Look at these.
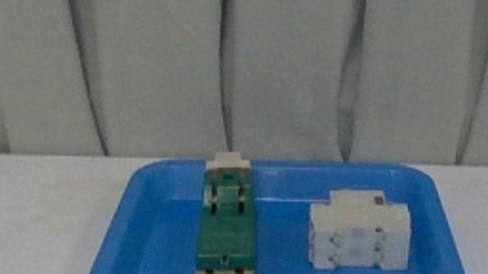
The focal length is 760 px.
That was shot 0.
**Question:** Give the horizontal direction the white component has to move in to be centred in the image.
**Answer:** left

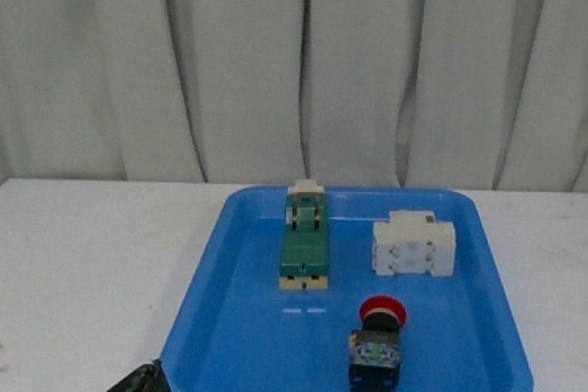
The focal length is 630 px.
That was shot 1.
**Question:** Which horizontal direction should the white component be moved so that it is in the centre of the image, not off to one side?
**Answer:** left

